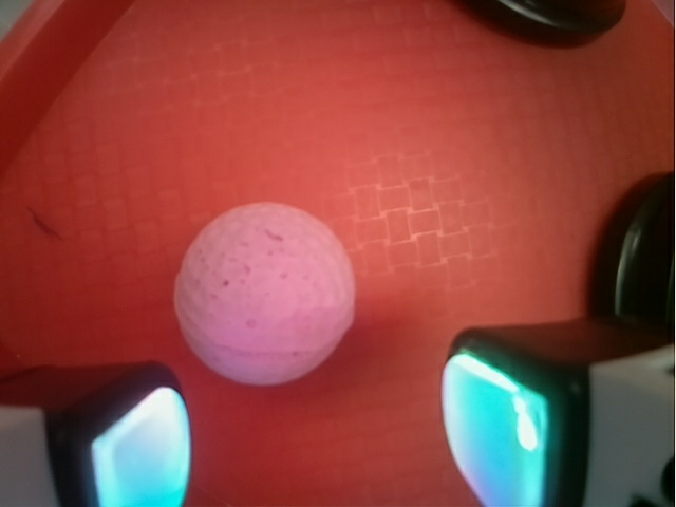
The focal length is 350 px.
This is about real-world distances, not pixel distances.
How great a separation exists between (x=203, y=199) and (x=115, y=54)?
5.9cm

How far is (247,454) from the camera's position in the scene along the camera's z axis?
0.113 metres

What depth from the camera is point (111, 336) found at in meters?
0.110

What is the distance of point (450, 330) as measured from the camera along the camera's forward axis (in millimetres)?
118

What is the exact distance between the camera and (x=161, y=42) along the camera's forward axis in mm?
113

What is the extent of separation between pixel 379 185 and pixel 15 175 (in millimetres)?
123

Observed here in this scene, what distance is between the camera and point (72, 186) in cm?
11.0

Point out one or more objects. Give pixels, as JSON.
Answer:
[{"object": "ball", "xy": [264, 292]}]

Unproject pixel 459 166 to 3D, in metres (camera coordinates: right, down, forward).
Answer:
(0.048, -0.032, 0.119)

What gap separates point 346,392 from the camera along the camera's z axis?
0.115 m

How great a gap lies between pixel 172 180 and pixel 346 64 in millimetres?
71

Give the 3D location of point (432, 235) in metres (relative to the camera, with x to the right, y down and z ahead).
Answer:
(0.038, -0.008, 0.118)

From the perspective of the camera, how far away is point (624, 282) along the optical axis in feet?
0.354

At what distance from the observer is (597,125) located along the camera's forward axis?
0.123 meters
